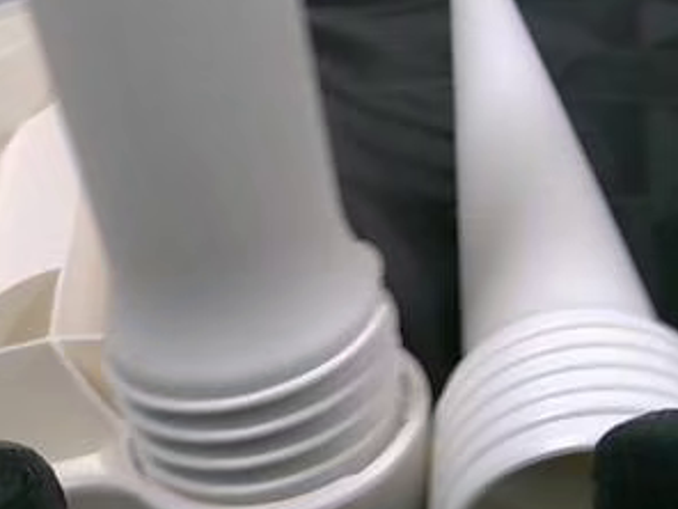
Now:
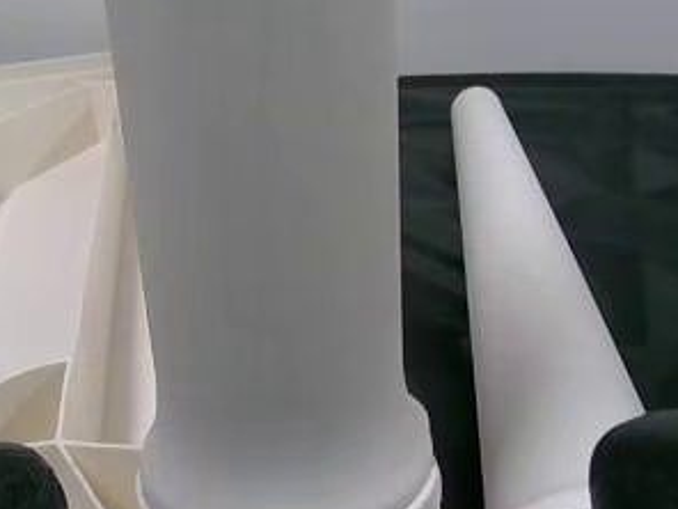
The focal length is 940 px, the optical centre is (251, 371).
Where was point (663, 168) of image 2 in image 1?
[671, 16]
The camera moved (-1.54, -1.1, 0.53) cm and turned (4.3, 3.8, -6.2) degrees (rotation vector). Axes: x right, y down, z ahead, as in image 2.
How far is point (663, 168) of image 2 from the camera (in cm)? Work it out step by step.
Same point in image 1: (671, 16)
Lens distortion: small
Without the rotation = (671, 16) rotated by (-4.3, -3.8, 6.2) degrees = (620, 144)
Shift in x = 620 - 663 = -43 px
Pixels from centre = 620 - 251 = 369 px
Depth = (focal length * move right - pixels from centre * move ahead) / shift = (940 * (-1.54) - 369 * 0.53) / (-43) = (-1447.6 - 195.57) / (-43) = -1643.17 / (-43) = 38.2 cm
